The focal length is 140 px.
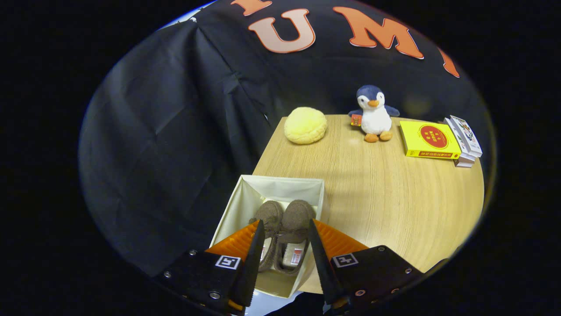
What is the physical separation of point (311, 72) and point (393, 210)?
0.694m

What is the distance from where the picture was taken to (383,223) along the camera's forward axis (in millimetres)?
284

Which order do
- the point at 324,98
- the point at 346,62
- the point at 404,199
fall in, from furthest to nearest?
1. the point at 324,98
2. the point at 346,62
3. the point at 404,199

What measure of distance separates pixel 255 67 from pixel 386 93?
671 mm

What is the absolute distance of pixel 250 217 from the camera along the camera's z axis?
341mm

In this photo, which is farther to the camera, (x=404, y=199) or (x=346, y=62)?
(x=346, y=62)

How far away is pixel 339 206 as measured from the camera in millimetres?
367

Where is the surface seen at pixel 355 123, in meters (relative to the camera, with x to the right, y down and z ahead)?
(0.256, -0.170, 0.463)

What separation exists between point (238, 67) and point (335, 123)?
653 millimetres

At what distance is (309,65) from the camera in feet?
1.630

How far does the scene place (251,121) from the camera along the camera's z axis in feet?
2.885

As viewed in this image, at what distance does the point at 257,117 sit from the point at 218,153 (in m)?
0.365

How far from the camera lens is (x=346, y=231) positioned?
0.315 m

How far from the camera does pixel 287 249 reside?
28.3 centimetres

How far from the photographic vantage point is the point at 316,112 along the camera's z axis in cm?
50.0

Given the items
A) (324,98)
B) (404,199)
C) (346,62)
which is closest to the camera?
(404,199)

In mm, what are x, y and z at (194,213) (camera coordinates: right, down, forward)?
(-435, 271, 553)

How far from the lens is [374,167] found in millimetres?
389

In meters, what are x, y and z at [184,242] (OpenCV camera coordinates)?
(-0.475, 0.426, 0.452)

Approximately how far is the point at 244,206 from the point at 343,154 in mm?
361

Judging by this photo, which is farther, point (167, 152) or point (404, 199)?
point (167, 152)

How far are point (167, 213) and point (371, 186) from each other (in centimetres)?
78.5

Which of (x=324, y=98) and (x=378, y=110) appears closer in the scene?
(x=378, y=110)
